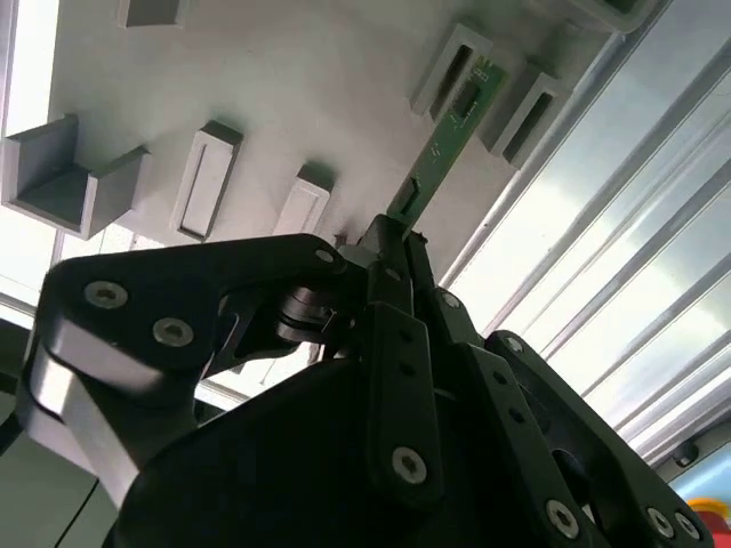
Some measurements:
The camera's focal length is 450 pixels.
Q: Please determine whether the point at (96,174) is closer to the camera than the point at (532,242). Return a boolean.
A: true
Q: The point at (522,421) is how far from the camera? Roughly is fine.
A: Around 9cm.
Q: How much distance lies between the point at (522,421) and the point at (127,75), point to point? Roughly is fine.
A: That's roughly 21cm.
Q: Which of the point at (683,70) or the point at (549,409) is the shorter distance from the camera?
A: It looks like the point at (549,409) is nearer.
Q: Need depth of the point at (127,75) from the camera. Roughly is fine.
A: The depth is 20cm.
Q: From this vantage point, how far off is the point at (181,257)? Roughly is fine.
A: Approximately 9cm.
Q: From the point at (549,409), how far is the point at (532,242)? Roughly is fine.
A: The distance is about 14cm.
